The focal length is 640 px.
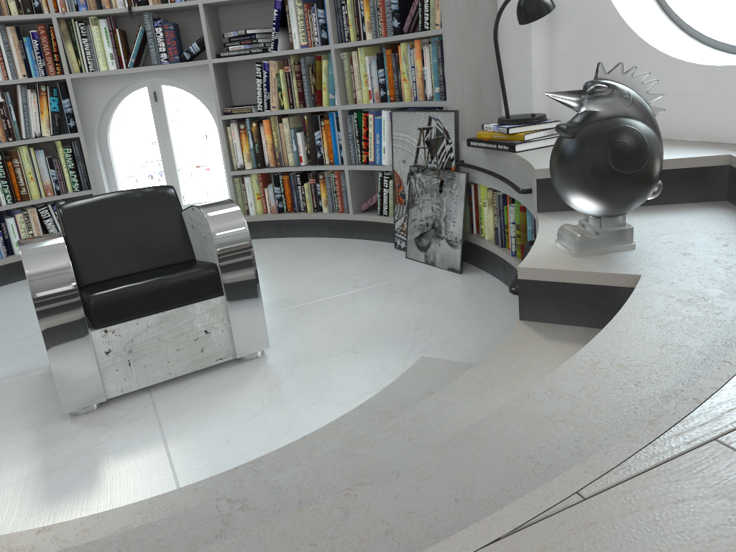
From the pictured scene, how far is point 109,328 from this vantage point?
2.37 metres

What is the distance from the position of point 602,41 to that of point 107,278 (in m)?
2.50

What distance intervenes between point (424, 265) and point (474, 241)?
0.33m

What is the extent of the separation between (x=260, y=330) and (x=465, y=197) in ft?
4.44

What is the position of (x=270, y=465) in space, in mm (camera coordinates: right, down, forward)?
(-255, 546, 1668)

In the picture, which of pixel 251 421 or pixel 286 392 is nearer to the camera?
pixel 251 421

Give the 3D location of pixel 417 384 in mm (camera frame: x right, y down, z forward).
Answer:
(154, 401, 1995)

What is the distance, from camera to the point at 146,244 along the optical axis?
281 cm

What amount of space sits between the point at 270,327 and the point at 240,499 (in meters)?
1.77

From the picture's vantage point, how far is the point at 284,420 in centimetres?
221

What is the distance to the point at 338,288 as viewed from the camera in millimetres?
3455

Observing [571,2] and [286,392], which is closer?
[286,392]

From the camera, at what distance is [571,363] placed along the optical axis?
1307 millimetres

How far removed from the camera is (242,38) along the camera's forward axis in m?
4.33

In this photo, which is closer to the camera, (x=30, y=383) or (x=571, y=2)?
(x=30, y=383)

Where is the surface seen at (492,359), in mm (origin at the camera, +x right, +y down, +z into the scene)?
(339, 279, 1731)

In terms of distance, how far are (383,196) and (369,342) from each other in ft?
5.33

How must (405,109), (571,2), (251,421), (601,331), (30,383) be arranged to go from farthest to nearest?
(405,109) → (571,2) → (30,383) → (251,421) → (601,331)

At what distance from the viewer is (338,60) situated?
4.07 metres

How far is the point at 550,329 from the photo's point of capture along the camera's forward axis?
188 centimetres

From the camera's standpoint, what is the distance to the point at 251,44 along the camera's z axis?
4.31 meters

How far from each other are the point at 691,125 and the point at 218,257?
6.69 ft

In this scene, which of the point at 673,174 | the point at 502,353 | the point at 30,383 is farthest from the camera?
the point at 30,383
